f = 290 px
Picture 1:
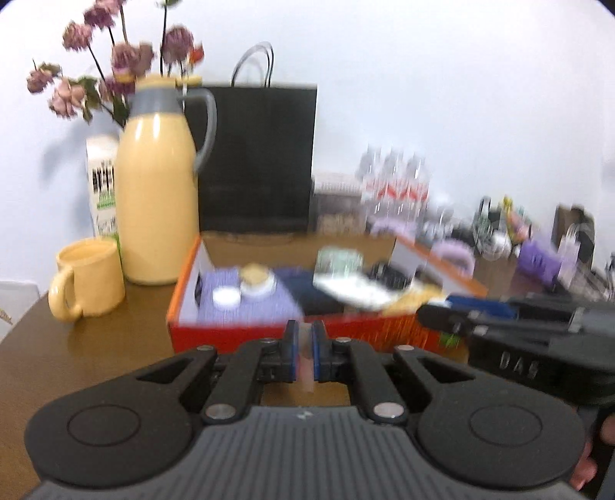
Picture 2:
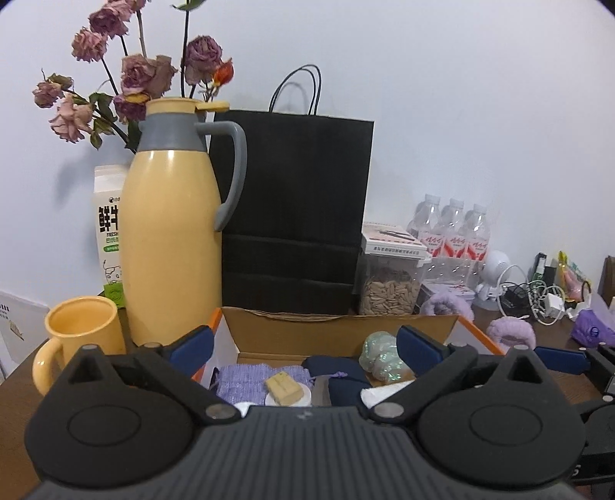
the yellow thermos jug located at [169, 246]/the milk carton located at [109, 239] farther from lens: The milk carton
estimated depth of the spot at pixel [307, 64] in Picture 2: 45.8 cm
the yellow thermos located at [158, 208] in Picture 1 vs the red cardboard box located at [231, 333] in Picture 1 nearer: The red cardboard box
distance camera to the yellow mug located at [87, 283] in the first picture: 27.7 cm
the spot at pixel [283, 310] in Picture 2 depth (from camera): 47.2 cm
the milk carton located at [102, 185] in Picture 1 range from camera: 40.2 cm
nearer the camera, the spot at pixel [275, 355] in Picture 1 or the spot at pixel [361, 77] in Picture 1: The spot at pixel [275, 355] in Picture 1
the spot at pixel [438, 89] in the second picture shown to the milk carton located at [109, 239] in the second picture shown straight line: 66.8 cm
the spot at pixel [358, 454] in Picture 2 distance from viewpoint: 4.5 cm
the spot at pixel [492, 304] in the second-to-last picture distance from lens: 16.7 cm
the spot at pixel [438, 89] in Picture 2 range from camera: 47.8 cm
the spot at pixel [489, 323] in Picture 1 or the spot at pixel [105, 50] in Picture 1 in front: The spot at pixel [489, 323] in Picture 1
